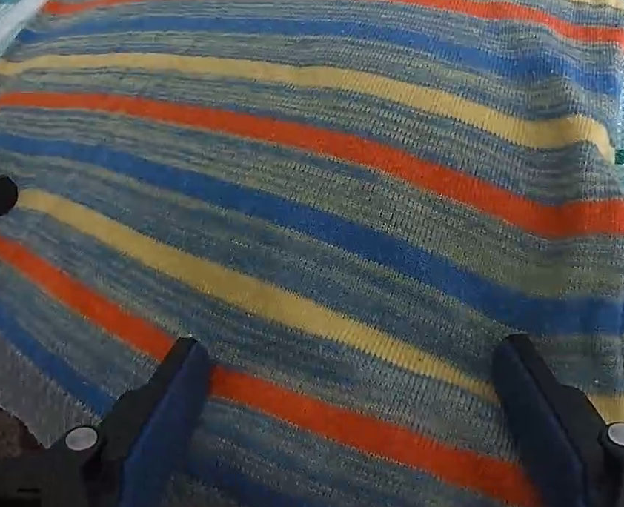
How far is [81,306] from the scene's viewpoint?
129 mm

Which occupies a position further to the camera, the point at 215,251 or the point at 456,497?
the point at 215,251

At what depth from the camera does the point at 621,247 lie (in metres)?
0.095

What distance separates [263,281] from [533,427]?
74 mm

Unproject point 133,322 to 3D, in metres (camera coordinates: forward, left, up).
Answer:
(0.122, 0.051, -0.020)

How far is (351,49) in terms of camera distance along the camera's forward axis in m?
0.149

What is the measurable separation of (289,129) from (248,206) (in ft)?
0.095

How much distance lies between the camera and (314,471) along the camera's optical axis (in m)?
0.095

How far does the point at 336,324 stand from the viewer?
0.108 metres

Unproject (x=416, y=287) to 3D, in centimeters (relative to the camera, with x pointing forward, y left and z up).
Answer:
(10.8, -2.5, -0.8)

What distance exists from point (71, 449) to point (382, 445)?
2.55 inches

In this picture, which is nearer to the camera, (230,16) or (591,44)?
(591,44)

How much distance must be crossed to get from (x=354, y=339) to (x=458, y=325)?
0.025 meters

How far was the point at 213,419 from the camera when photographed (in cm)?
10.6

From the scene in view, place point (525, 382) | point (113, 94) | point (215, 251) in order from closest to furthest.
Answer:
point (525, 382) → point (215, 251) → point (113, 94)

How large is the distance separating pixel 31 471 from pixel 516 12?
0.636 ft

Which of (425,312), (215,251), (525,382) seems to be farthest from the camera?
(215,251)

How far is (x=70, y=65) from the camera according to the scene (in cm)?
20.1

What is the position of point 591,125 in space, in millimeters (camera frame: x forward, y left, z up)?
(111, -81, 36)

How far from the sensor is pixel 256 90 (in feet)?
0.493

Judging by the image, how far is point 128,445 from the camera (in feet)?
0.241

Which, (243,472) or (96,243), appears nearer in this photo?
(243,472)

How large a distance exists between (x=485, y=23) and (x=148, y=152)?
12.9cm
